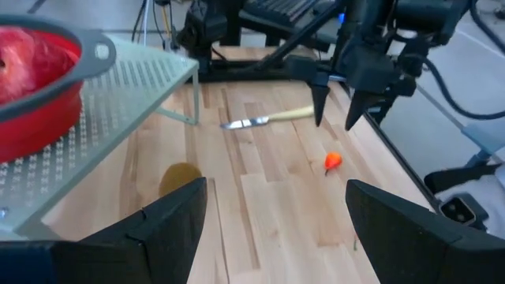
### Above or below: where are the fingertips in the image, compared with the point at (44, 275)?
Above.

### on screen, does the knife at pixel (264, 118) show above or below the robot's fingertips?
Above.

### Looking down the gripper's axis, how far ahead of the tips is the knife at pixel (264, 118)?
0.425 m.

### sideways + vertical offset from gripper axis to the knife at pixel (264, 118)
0.009 m right, 0.077 m down.

